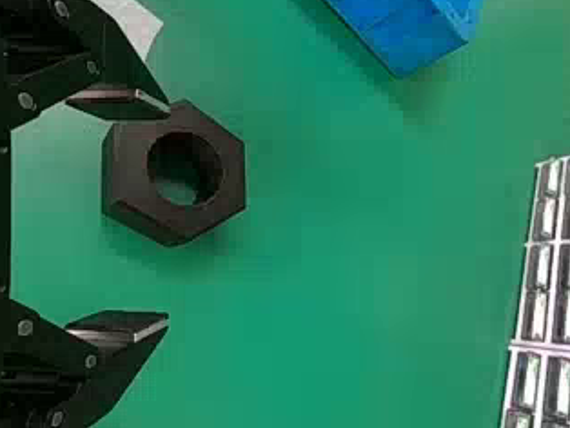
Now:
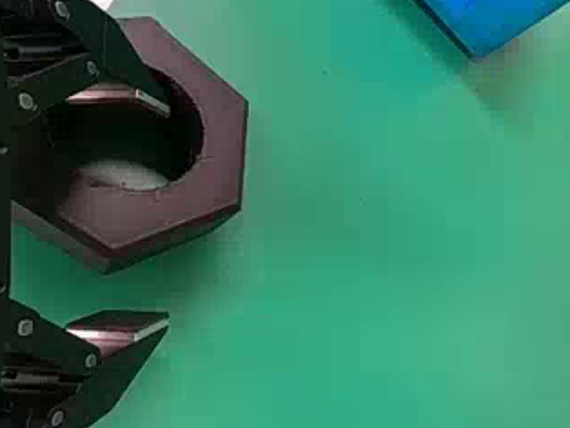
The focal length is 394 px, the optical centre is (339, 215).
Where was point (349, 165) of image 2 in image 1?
[301, 165]
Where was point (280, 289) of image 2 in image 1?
[256, 247]
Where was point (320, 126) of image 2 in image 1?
[281, 138]
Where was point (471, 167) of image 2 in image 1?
[388, 161]
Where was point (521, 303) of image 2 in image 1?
[418, 256]
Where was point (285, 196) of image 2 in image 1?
[259, 189]
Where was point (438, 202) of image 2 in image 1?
[362, 188]
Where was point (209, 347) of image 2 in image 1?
[216, 282]
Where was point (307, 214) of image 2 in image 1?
[273, 200]
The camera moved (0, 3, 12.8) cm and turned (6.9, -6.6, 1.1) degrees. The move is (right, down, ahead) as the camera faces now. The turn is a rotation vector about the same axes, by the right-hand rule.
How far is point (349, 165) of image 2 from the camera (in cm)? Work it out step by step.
Same point in image 1: (301, 165)
Lens distortion: small
With the camera's turn undone = (301, 165) rotated by (-6.9, 6.6, -1.1) degrees = (346, 213)
Shift in y = 213 - 165 = 48 px
Pixels from centre = 213 - 215 = -2 px
Depth = (focal length * move down - pixels from centre * move ahead) / shift = (394 * 3 - (-2) * 12.8) / 48 = (1182 - (-25.6)) / 48 = 1207.6 / 48 = 25.2 cm
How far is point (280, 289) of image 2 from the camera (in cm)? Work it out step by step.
Same point in image 1: (256, 247)
Lens distortion: small
With the camera's turn undone = (256, 247) rotated by (-6.9, 6.6, -1.1) degrees = (303, 296)
Shift in x = 303 - 280 = 23 px
Pixels from centre = 303 - 339 = -36 px
Depth = (focal length * move right - pixels from centre * move ahead) / shift = (394 * 0 - (-36) * 12.8) / 23 = (0 - (-460.8)) / 23 = 460.8 / 23 = 20.0 cm
